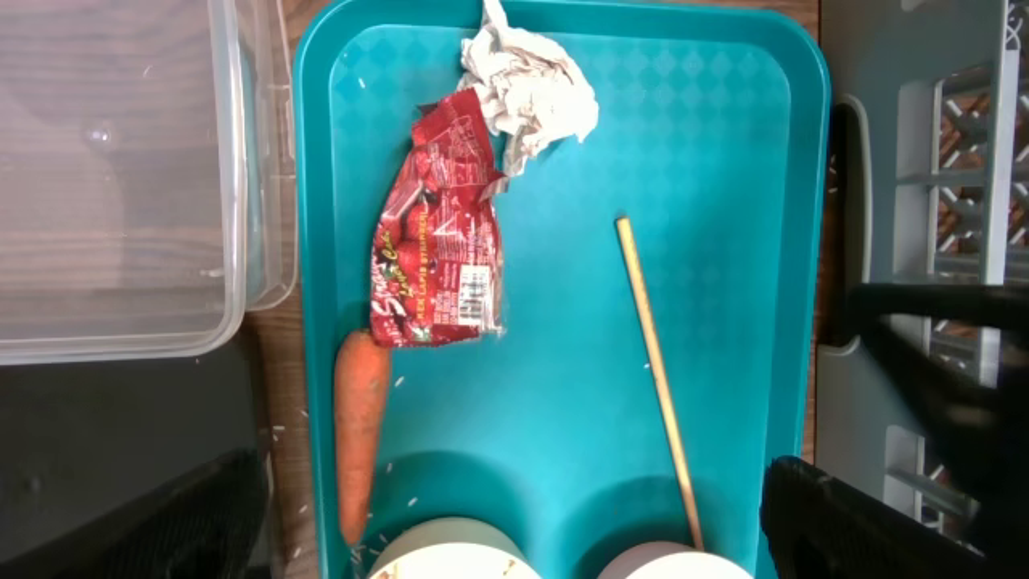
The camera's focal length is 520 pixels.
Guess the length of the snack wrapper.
I'd put the snack wrapper at 12.5 cm.
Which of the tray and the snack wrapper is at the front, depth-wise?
The snack wrapper is in front.
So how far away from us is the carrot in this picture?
About 27.7 cm.
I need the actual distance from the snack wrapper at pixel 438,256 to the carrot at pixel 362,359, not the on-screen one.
Around 6.8 cm.
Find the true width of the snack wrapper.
The snack wrapper: about 6.1 cm.
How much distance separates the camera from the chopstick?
That's 31.0 cm.
